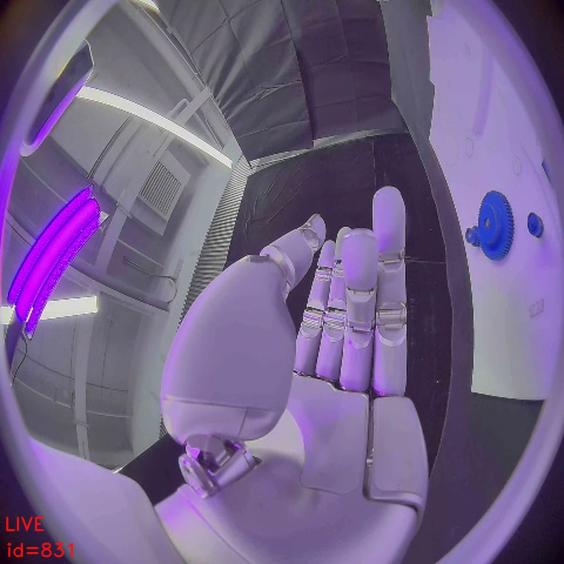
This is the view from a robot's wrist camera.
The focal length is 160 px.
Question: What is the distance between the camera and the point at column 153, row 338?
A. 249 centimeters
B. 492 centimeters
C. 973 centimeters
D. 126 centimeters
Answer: D. 126 centimeters

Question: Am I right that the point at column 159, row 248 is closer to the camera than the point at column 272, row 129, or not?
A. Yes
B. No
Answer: B. No

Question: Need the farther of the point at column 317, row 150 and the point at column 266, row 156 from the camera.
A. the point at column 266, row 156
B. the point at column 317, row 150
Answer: A. the point at column 266, row 156

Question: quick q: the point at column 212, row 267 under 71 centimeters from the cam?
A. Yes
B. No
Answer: B. No

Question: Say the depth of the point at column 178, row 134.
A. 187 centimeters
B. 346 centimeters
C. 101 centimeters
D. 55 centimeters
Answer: C. 101 centimeters

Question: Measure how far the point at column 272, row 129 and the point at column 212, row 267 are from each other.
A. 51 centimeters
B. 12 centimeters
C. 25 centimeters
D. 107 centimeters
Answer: D. 107 centimeters

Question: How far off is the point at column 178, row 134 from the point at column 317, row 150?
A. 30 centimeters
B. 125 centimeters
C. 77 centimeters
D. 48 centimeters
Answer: B. 125 centimeters

